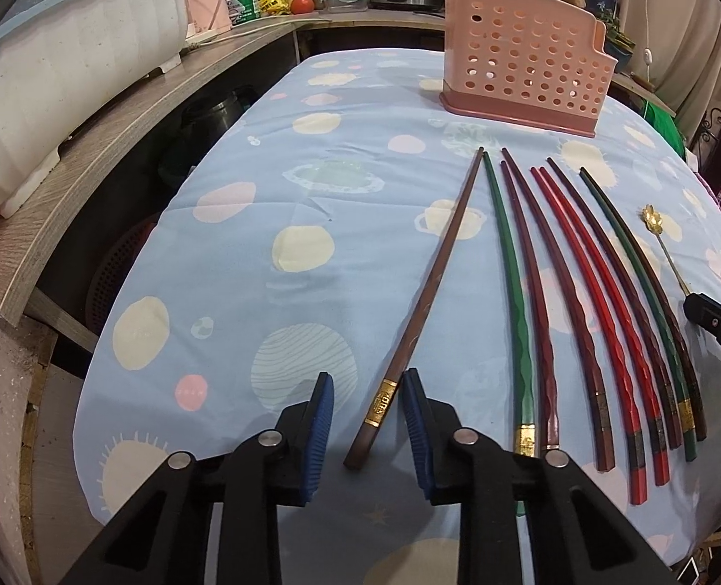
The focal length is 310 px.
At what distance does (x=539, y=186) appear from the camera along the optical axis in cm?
19.3

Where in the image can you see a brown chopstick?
(426, 296)

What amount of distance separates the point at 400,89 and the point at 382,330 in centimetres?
29.2

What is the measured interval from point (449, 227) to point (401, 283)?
4.9 cm

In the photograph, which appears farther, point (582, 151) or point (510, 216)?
point (582, 151)

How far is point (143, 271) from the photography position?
0.17m

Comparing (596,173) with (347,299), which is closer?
(347,299)

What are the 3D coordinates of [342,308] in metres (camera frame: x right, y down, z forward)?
(-0.008, 0.008, 0.148)

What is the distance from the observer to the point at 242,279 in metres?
0.16

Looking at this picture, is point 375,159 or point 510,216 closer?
point 510,216

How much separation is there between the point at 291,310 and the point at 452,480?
109mm

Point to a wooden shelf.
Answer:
(90, 165)

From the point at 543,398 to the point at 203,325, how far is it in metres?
0.17

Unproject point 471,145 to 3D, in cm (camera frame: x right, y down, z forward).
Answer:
(9.0, -12.1, 22.0)

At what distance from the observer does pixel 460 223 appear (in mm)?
173

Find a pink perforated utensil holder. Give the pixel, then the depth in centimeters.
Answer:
(521, 65), 19.7 centimeters

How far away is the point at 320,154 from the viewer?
21.9 cm

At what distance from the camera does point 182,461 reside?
0.198 ft

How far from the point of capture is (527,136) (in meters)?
0.23

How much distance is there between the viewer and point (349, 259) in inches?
6.41
